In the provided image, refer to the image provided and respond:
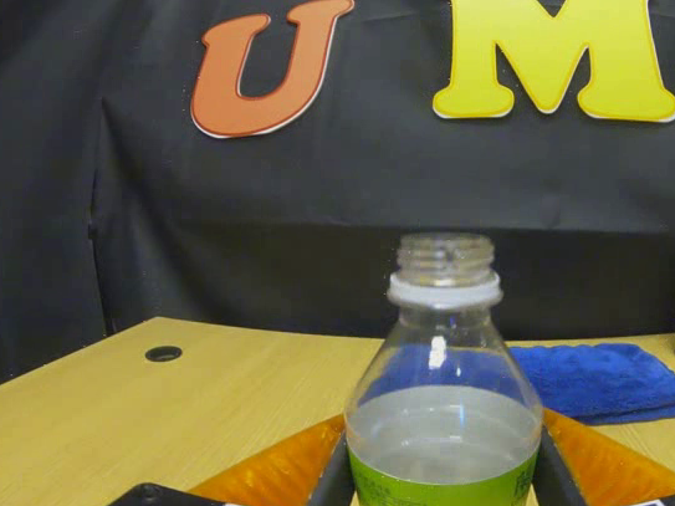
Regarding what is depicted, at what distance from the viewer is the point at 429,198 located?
0.47m

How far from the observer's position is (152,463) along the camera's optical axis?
9.69 inches

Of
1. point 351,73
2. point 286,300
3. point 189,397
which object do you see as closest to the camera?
point 189,397

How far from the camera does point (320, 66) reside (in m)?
0.53

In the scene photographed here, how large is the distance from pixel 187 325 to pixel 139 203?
272 mm

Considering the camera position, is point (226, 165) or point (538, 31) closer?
point (538, 31)

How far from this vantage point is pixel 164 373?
424mm

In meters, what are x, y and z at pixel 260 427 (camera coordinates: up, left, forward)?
(-0.167, 0.075, 0.312)

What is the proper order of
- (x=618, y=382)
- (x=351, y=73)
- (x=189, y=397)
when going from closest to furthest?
(x=618, y=382) < (x=189, y=397) < (x=351, y=73)

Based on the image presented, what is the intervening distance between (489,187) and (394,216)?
122 mm

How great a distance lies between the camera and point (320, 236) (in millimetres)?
529

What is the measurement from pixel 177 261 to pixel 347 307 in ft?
1.07

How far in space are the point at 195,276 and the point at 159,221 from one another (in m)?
0.13

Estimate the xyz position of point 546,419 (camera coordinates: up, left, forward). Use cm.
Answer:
(-7.0, -7.2, 11.7)

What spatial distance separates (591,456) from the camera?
8.7 centimetres

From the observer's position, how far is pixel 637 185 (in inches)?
14.30

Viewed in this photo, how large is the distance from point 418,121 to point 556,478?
47.1cm

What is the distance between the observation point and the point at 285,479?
0.10m

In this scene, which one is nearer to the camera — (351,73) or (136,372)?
(136,372)

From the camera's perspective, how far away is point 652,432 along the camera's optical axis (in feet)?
0.69

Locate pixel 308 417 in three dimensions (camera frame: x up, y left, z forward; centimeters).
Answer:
(-16.3, 3.3, 32.7)

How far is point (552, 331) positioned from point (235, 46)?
2.340 feet

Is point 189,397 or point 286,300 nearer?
point 189,397
